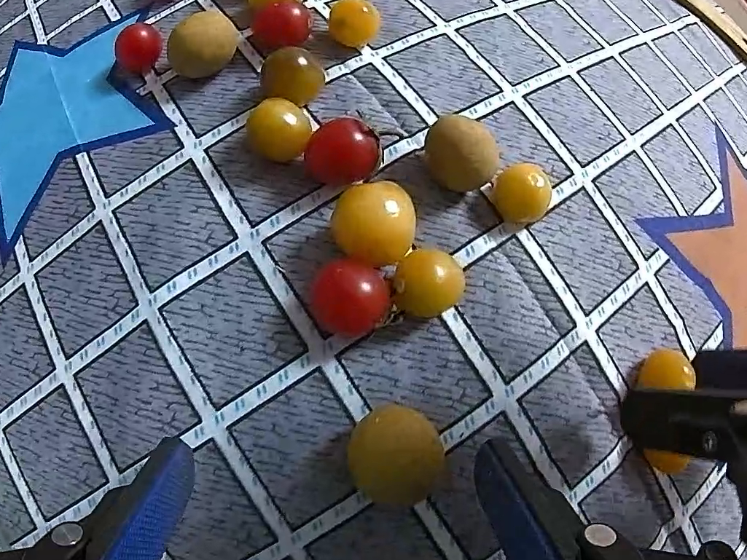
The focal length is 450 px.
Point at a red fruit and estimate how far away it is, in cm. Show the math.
Location: (350, 295)
Edge pixels: (310, 297), (389, 297)
Size in pixels = 389 - 310 = 79 px
Real size ≈ 2.2 cm
Depth = focal length · real size / size in pixels = 450 · 2.2 / 79 = 12.5 cm
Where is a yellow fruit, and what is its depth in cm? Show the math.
Location: (395, 446)
Edge pixels: (368, 497), (421, 414)
Size in pixels = √((421 - 368)² + (497 - 414)²) = 98 px
Real size ≈ 2.6 cm
Depth = focal length · real size / size in pixels = 450 · 2.6 / 98 = 11.9 cm
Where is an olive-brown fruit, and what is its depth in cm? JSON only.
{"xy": [460, 147], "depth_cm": 12.4}
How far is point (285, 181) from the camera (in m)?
0.143
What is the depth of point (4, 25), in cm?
16.7
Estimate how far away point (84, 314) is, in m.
0.136
